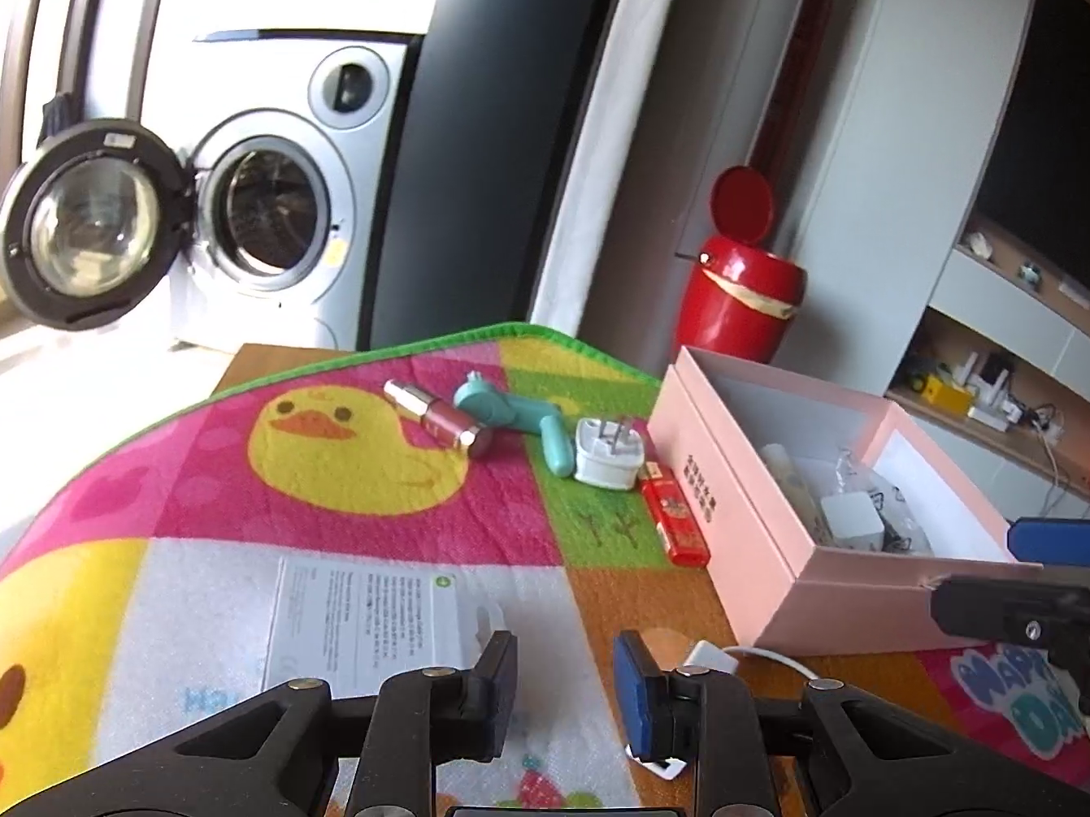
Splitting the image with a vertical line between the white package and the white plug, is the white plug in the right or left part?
Right.
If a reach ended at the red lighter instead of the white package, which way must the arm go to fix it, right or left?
Left.
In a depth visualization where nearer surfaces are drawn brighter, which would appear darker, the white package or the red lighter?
The red lighter.
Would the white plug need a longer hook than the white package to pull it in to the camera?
Yes.
